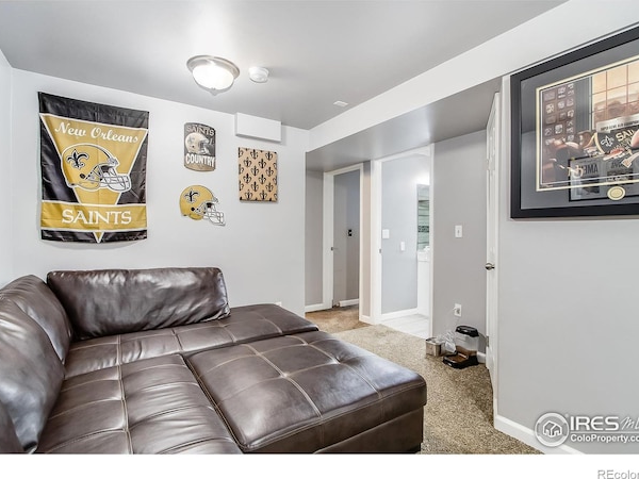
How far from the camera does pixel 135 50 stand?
1.94 metres

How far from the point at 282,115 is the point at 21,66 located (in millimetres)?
1918

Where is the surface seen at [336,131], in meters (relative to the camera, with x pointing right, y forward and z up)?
(0.17, 3.10, 1.10)

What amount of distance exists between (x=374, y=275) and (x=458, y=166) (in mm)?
1688

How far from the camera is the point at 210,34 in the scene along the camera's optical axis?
5.82 ft

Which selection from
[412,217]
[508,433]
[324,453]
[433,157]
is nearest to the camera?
[324,453]

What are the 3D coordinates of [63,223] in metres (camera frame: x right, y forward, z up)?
(-1.90, 2.30, 0.12)

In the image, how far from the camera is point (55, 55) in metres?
2.01

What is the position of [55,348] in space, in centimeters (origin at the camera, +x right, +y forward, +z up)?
(-128, 150, -53)

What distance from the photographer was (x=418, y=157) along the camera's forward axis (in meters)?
4.32

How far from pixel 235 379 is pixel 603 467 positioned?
1358 mm

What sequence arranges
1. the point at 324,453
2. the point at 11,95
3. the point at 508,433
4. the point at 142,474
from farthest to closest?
the point at 11,95 → the point at 508,433 → the point at 324,453 → the point at 142,474

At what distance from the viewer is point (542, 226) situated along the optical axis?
5.25ft

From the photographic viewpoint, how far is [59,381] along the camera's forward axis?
1306 millimetres

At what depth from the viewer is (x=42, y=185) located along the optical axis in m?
2.24

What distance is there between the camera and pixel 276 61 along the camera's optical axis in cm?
204

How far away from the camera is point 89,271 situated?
7.17 ft

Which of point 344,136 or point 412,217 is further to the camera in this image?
point 412,217

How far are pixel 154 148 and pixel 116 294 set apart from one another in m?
1.28

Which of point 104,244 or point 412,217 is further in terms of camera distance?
point 412,217

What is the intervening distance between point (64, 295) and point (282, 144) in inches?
90.7

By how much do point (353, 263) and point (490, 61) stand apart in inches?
144

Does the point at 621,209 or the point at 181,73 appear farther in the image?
the point at 181,73
